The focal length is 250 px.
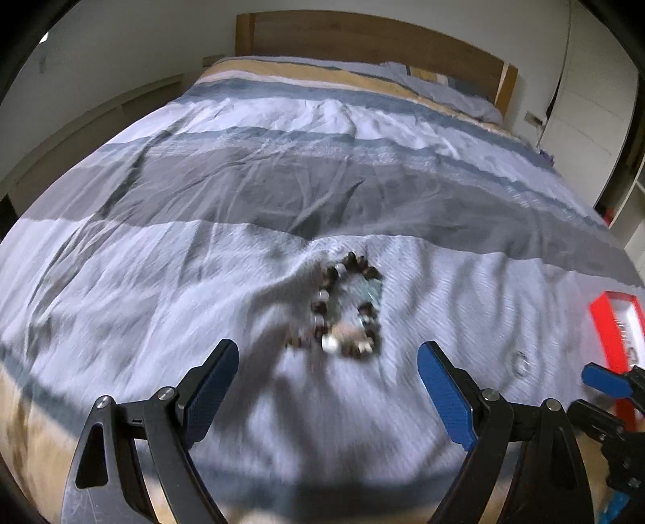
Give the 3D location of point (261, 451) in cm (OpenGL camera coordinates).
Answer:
(-3.3, -8.7, -9.7)

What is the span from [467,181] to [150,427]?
429 mm

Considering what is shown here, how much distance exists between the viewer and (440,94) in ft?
3.222

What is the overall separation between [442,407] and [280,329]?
9.7 centimetres

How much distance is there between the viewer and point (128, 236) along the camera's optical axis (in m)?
0.178

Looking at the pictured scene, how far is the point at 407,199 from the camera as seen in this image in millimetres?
255

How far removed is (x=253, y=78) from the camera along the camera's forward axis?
0.762m

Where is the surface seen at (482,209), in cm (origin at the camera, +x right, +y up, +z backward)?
(20.2, 8.6, -27.3)

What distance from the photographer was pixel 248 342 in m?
0.131

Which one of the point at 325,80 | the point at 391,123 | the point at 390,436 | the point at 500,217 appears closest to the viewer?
the point at 390,436

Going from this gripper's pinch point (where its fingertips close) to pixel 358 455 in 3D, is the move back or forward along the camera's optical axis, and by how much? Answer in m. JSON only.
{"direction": "back", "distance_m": 0.027}

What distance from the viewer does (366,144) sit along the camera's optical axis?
0.354 m

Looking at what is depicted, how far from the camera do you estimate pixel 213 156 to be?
0.280m

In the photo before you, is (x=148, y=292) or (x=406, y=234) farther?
(x=406, y=234)

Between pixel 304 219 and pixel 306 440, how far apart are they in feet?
0.561

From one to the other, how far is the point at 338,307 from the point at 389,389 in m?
0.062

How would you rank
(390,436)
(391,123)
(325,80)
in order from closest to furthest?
(390,436) → (391,123) → (325,80)

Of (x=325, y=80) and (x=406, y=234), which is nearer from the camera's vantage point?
(x=406, y=234)

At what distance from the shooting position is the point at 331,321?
15.2 cm

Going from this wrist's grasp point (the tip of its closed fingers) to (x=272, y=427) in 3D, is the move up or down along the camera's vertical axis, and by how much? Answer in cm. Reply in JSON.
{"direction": "down", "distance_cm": 4.2}

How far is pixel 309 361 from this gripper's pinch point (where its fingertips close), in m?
0.017

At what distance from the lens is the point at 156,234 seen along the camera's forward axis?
18.3 centimetres

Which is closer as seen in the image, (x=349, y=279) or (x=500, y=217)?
(x=349, y=279)

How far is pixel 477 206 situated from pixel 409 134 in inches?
10.55

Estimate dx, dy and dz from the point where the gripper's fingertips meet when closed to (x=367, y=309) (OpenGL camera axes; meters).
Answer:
(0.026, 0.012, -0.030)

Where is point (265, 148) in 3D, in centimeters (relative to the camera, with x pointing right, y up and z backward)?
(-8.7, 17.4, -30.5)
